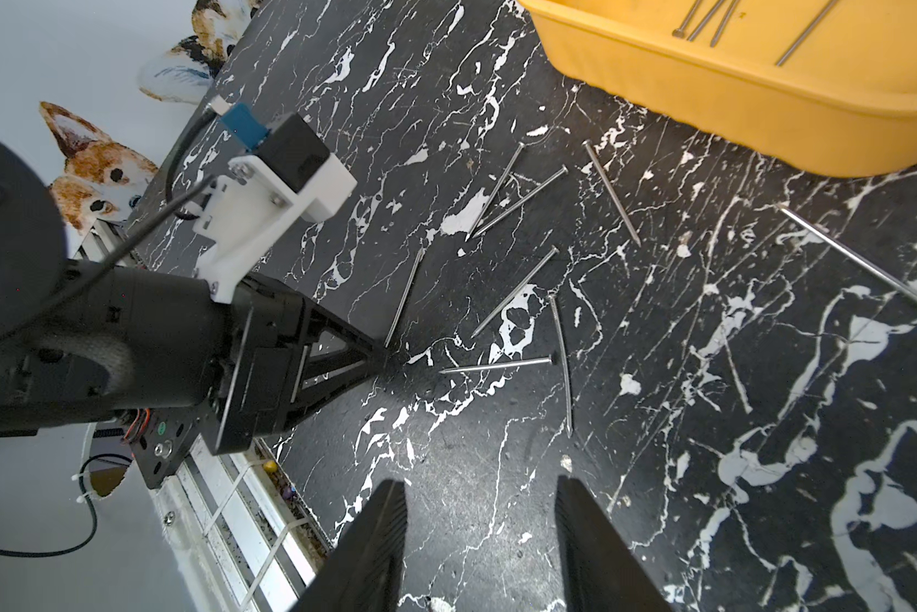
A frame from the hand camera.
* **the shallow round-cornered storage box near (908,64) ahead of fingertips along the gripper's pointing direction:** 14.5 cm
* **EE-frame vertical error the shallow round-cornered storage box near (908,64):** up 9.8 cm
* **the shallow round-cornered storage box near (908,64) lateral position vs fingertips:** right 20.6 cm
